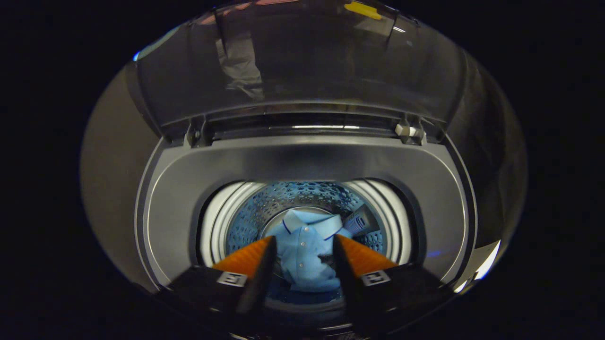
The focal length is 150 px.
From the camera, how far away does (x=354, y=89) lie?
0.374 feet

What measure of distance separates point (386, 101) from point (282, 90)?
10.0 cm

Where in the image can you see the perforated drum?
(265, 208)

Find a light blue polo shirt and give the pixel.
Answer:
[305, 246]

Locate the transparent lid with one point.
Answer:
(302, 62)

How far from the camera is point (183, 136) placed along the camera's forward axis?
136 millimetres

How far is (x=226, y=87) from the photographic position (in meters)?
0.102

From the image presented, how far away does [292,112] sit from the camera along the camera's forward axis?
0.135 meters

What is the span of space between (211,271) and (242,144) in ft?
0.426

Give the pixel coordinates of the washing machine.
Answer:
(302,156)

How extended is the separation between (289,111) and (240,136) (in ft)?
0.190

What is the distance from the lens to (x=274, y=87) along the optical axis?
11.1cm

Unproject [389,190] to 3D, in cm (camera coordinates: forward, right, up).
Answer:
(20.0, 12.1, -2.3)

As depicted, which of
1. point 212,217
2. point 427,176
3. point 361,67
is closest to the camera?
point 361,67

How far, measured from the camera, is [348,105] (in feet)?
0.422

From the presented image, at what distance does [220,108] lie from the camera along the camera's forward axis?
0.120m

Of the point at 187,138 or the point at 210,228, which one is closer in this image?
the point at 187,138

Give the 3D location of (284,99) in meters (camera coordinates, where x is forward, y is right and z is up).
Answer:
(0.122, -0.019, 0.079)

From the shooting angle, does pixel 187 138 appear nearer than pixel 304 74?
No

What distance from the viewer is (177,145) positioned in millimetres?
137

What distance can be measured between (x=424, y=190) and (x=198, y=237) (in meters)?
0.308
